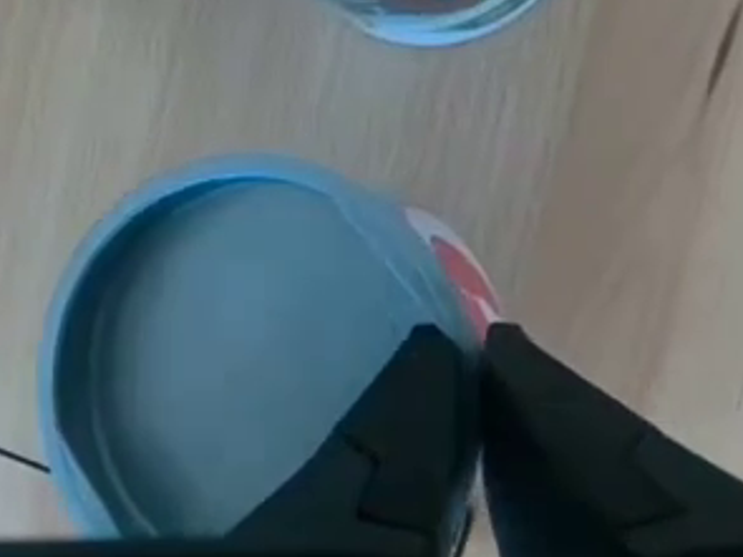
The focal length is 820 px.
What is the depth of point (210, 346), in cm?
12.0
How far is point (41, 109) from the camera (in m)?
0.194
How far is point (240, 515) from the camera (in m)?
0.120
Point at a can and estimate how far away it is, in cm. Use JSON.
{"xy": [253, 281], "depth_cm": 11.9}
